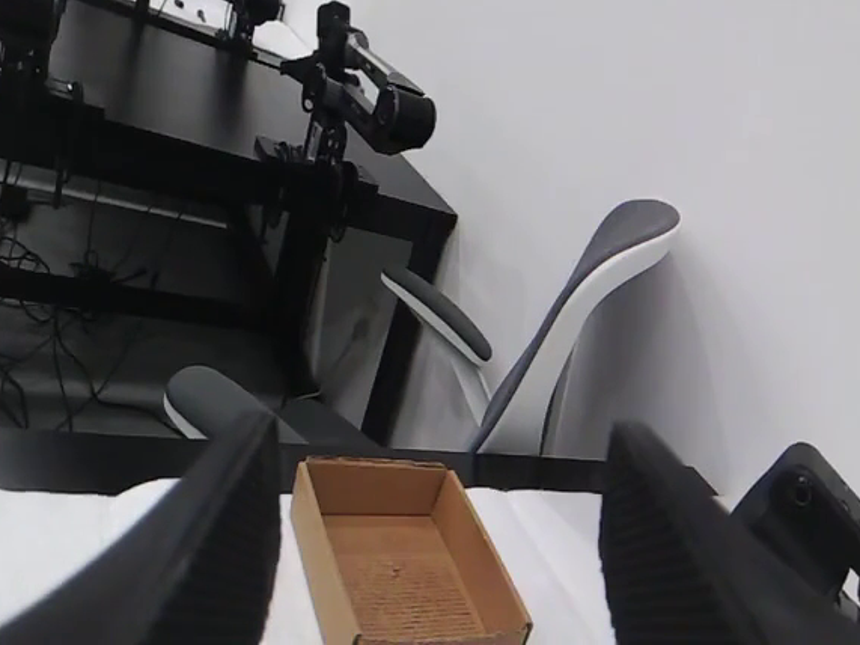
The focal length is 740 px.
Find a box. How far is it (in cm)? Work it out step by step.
Position in the image: (323, 526)
Endpoints: (300, 551), (497, 551)
Apparent size = 497 - 300 = 197 px
Physical size ≈ 12.3 cm
Distance = focal length × physical size / apparent size = 740 × 12.3 / 197 = 46.2 cm
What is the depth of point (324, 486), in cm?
49.1
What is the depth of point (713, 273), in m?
0.75
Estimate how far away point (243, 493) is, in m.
0.10
